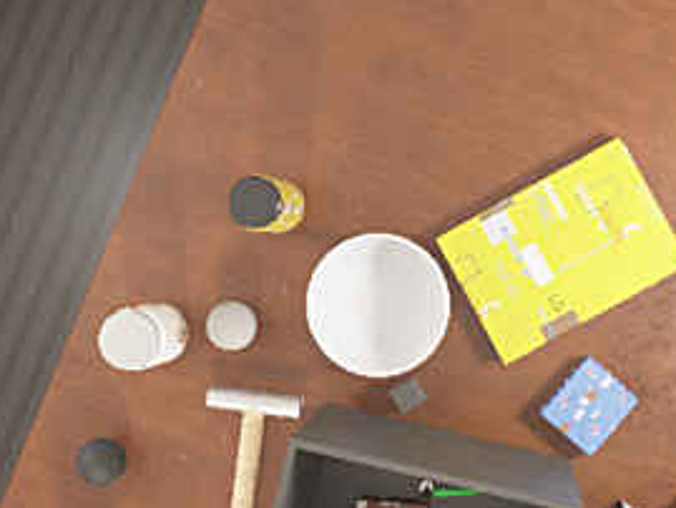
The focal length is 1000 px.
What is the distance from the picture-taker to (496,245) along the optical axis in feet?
3.856

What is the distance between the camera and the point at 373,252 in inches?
47.35

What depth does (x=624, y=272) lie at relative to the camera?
1.149 m

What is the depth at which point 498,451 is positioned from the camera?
114.9 cm

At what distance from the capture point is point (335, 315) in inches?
47.79
